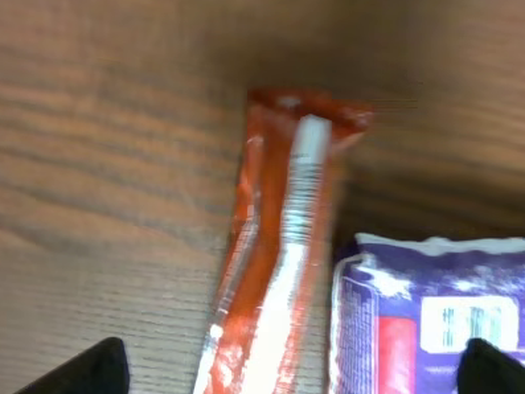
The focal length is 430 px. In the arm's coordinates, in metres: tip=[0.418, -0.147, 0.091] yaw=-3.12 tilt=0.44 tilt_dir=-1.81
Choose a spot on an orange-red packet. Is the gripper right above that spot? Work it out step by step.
Orange-red packet: at (269, 276)
Spot straight below the gripper: (267, 289)
Offset right in the image ≈ 0.000 m
Offset up in the image ≈ 0.004 m
Image right, in the arm's axes = (cos(yaw), sin(yaw)) = (cos(-3.12), sin(-3.12)) = (-1.000, -0.022)
Image up, in the arm's axes = (-sin(yaw), cos(yaw)) = (0.022, -1.000)
Move = offset right · image right + offset up · image up = 0.000 · (-1.000, -0.022) + 0.004 · (0.022, -1.000) = (0.000, -0.004) m
Goal = tip + move = (0.418, -0.147) + (0.000, -0.004) = (0.418, -0.151) m
Length of the move = √(0.000² + (-0.004)²) = 0.004 m
Lined up (within 0.02 m)? 0.004 < 0.02, so yes
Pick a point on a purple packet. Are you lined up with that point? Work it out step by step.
Purple packet: at (501, 329)
Spot straight below the gripper: (267, 289)
Offset right in the image ≈ 0.081 m
Offset up in the image ≈ -0.010 m
Image right, in the arm's axes = (cos(yaw), sin(yaw)) = (cos(-3.12), sin(-3.12)) = (-1.000, -0.022)
Image up, in the arm's axes = (-sin(yaw), cos(yaw)) = (0.022, -1.000)
Move = offset right · image right + offset up · image up = 0.081 · (-1.000, -0.022) + (-0.010) · (0.022, -1.000) = (-0.081, 0.008) m
Goal = tip + move = (0.418, -0.147) + (-0.081, 0.008) = (0.337, -0.139) m
Length of the move = √((-0.081)² + 0.008²) = 0.081 m
Lined up (within 0.02 m)? 0.081 ≥ 0.02, so no
